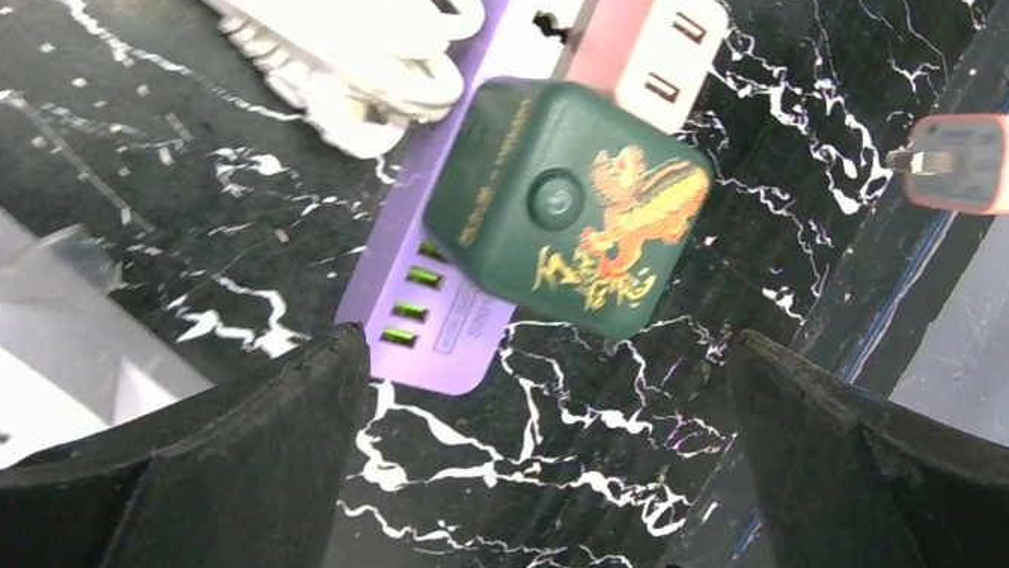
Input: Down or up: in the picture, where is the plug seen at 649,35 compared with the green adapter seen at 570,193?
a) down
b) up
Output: b
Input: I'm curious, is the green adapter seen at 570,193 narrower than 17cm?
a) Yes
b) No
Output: a
